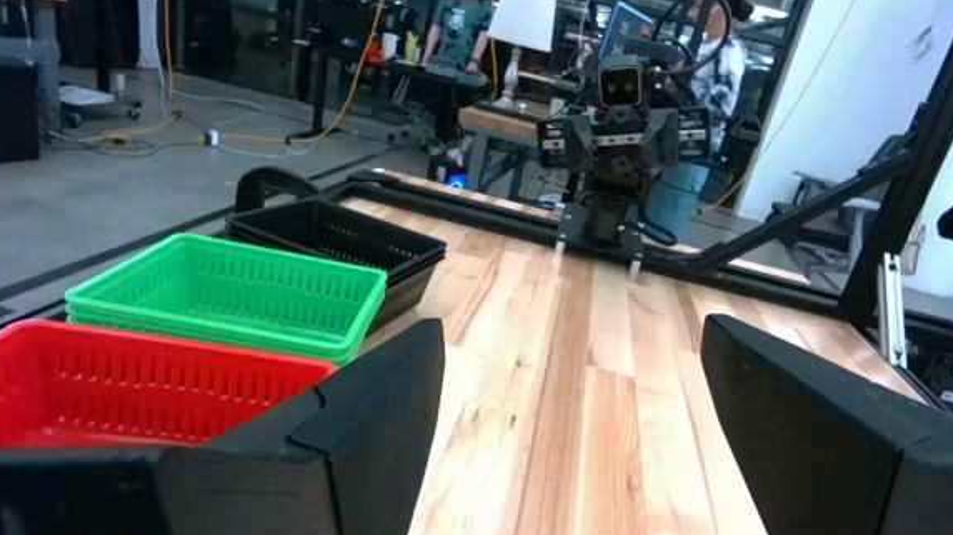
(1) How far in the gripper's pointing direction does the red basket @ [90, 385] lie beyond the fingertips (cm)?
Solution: 12.9 centimetres.
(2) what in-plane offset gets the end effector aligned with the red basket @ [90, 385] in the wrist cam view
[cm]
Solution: Left 22.6 centimetres and down 10.0 centimetres.
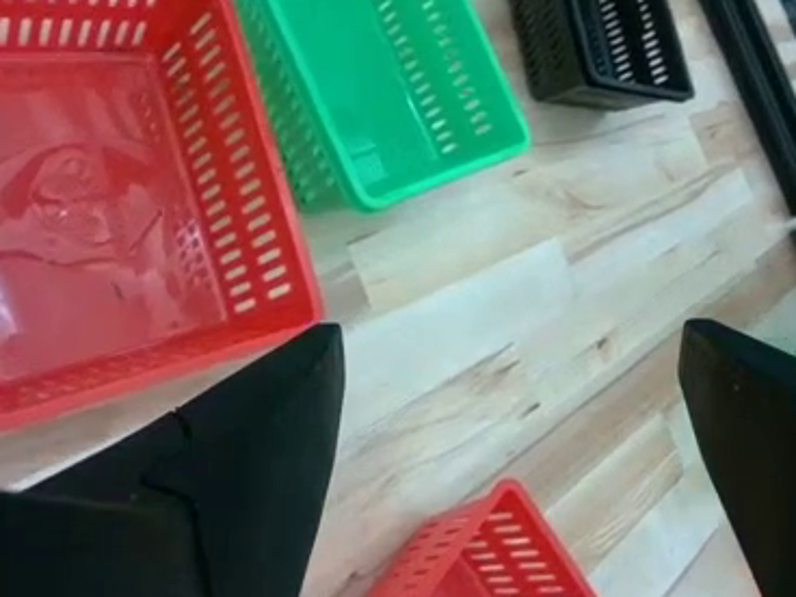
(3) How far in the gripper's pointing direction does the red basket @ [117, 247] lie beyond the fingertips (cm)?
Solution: 15.6 centimetres.
